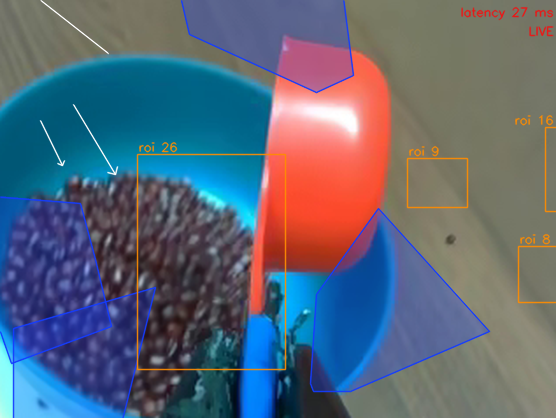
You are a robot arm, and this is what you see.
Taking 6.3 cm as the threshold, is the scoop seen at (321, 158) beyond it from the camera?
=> Yes.
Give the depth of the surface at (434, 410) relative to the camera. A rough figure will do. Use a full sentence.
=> The camera's distance to the surface at (434, 410) comes out to 34 cm.
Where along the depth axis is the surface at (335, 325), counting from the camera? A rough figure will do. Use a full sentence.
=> Relative to the camera, the surface at (335, 325) sits at a depth of 25 cm.
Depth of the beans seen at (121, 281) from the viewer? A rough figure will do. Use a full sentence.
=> The distance between the lens and the beans seen at (121, 281) is 24 cm.
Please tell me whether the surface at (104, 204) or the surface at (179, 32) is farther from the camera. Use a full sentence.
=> Of the surface at (104, 204) and the surface at (179, 32), the more remote from the camera is the surface at (179, 32).
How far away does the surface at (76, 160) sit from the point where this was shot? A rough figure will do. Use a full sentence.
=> The depth at the surface at (76, 160) is 27 cm.
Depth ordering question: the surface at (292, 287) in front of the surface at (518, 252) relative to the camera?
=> Yes.
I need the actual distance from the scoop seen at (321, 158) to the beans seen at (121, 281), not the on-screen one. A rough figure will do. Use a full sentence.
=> The Euclidean distance from the scoop seen at (321, 158) to the beans seen at (121, 281) measures 14 cm.
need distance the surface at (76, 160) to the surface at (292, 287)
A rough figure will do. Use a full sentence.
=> The straight-line distance between the surface at (76, 160) and the surface at (292, 287) is 12 cm.
